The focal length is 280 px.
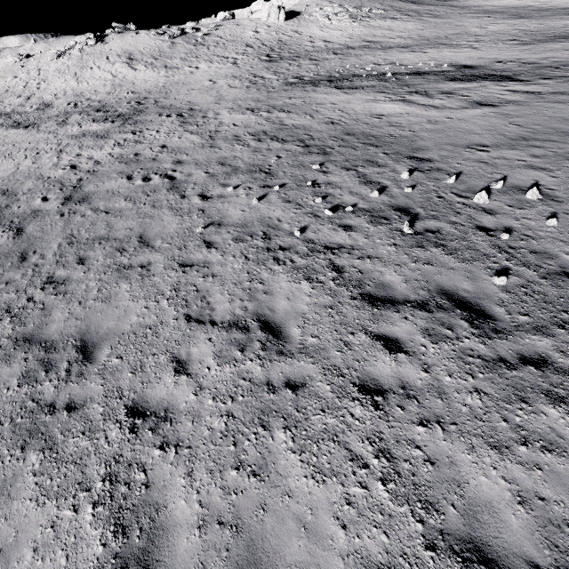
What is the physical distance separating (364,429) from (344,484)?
80 centimetres

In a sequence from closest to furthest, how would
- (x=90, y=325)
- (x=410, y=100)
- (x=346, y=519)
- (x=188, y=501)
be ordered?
(x=346, y=519) < (x=188, y=501) < (x=90, y=325) < (x=410, y=100)

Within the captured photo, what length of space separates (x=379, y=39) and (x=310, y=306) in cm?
4715

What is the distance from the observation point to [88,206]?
11719 mm

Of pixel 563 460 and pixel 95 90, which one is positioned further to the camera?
pixel 95 90

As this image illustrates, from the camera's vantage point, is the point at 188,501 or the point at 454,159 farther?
the point at 454,159

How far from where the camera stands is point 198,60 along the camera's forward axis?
36719mm

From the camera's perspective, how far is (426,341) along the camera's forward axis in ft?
17.7

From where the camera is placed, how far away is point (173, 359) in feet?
19.0

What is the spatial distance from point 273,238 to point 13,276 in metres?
8.01

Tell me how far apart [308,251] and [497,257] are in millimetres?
4571

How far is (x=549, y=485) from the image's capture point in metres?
3.66

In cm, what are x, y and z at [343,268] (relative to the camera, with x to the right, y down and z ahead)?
(149, -39, 717)

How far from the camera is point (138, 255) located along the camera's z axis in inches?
342

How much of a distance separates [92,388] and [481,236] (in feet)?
31.7

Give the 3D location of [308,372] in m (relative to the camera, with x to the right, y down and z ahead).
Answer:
(0.45, 1.62, 5.21)

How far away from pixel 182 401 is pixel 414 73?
2980 cm

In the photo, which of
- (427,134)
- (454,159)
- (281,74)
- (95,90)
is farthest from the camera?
(95,90)

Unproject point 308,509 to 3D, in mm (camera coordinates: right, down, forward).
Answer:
(324, 2989, 3773)

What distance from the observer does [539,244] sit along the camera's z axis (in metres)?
7.00

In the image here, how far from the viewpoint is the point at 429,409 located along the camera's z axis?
4.51 m

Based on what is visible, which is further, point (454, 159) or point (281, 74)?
point (281, 74)

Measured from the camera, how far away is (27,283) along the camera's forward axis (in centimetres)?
833
